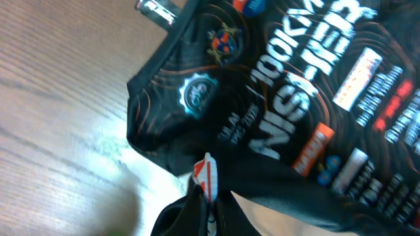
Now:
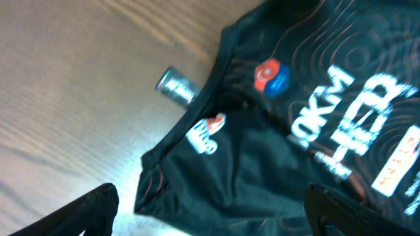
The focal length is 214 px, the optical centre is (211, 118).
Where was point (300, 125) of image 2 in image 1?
[275, 46]
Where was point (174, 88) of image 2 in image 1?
[154, 8]
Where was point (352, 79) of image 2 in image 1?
[322, 1]
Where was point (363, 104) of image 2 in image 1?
[330, 26]
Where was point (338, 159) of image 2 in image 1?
[307, 78]
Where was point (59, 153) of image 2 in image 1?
[37, 78]
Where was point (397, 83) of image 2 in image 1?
[359, 6]
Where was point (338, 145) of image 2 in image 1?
[308, 64]
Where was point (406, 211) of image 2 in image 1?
[358, 120]
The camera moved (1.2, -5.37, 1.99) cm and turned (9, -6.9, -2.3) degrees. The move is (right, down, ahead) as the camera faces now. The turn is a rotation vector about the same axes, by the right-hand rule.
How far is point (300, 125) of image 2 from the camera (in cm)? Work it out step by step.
Match in image 1: (275, 46)
Lens distortion: small
Corrected for the turn = (275, 46) rotated by (-9, 6.9, 2.3) degrees = (303, 83)
Disparity in y = 83 - 125 = -42 px
Pixels from centre = 83 - 118 = -35 px
Depth = (focal length · move down - pixels from centre · move ahead) / disparity = (214 · (-5.37) - (-35) · 1.99) / (-42) = (-1149.18 - (-69.65)) / (-42) = -1079.53 / (-42) = 25.7 cm
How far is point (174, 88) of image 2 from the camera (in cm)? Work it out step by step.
Match in image 1: (154, 8)
Lens distortion: small
Corrected for the turn = (154, 8) rotated by (-9, 6.9, 2.3) degrees = (187, 48)
Disparity in y = 48 - 88 = -40 px
Pixels from centre = 48 - 118 = -70 px
Depth = (focal length · move down - pixels from centre · move ahead) / disparity = (214 · (-5.37) - (-70) · 1.99) / (-40) = (-1149.18 - (-139.3)) / (-40) = -1009.88 / (-40) = 25.2 cm
